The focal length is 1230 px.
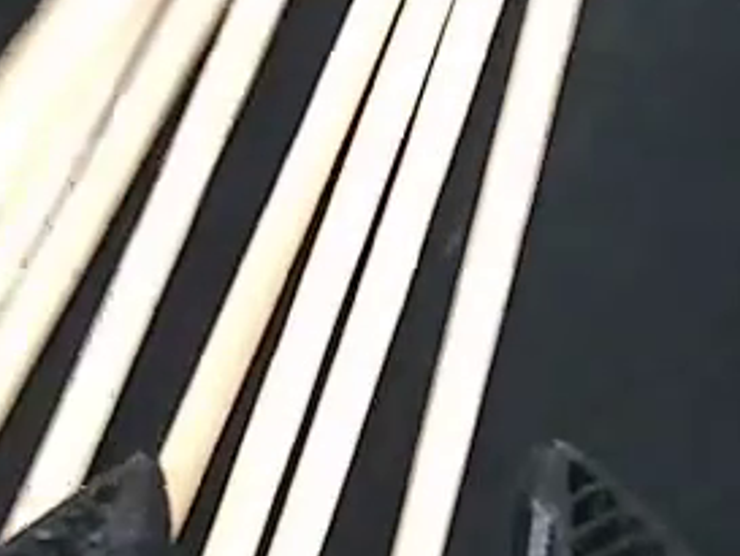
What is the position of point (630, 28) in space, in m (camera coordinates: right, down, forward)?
(0.033, -0.032, 0.165)

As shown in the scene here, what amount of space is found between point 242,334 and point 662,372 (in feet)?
0.175

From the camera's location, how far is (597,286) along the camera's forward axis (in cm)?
15.9

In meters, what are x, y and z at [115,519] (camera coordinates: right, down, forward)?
(-0.025, 0.024, 0.119)

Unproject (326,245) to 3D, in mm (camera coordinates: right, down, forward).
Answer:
(-6, -4, 157)

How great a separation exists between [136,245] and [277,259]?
18mm

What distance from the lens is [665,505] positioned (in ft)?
0.511

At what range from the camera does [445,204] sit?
160mm

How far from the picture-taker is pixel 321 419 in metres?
0.154

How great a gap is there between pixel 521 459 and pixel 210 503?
39 mm

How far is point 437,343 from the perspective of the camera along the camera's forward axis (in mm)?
157

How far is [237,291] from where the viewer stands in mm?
156

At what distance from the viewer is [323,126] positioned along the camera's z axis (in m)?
0.160

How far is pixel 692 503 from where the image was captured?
156mm

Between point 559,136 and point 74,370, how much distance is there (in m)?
0.069

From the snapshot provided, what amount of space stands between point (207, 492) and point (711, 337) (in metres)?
0.067

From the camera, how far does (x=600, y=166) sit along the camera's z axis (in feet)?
0.530
